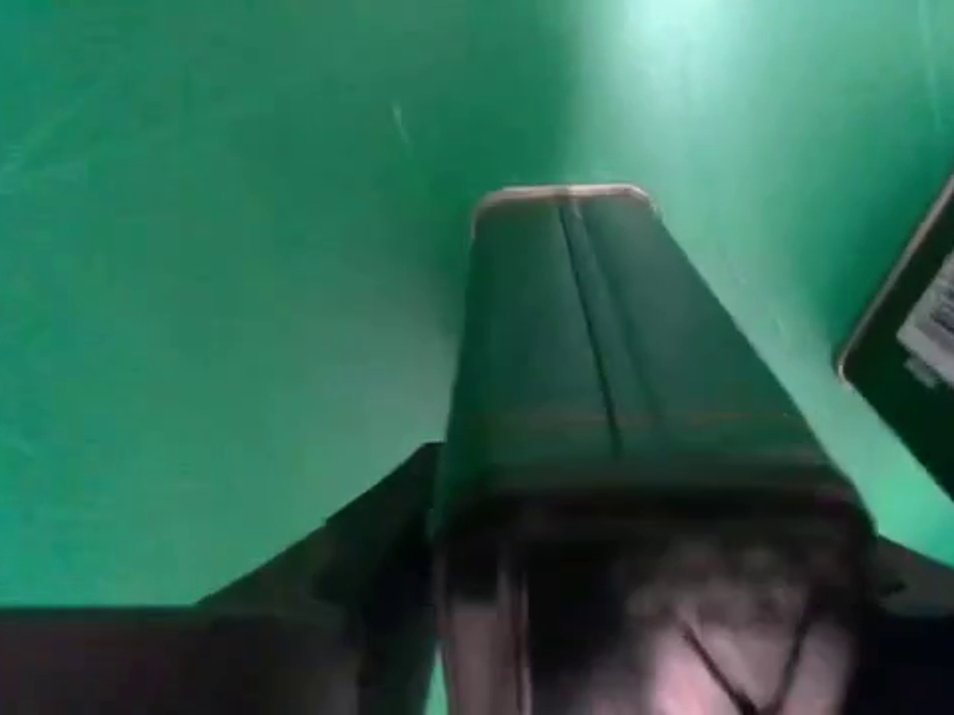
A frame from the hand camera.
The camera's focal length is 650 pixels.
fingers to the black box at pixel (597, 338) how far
4.2 centimetres.
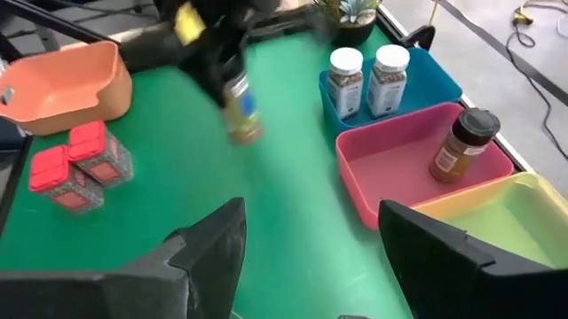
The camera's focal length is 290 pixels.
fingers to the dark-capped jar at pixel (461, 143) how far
30.8 centimetres.
